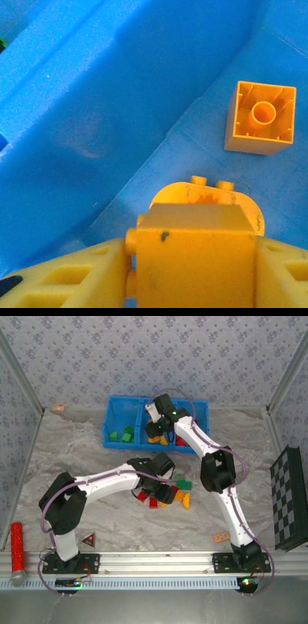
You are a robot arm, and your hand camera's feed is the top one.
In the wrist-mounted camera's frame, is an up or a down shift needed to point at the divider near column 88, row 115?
up
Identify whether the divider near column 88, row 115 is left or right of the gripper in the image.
left
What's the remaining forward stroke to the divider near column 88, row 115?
about 14 mm
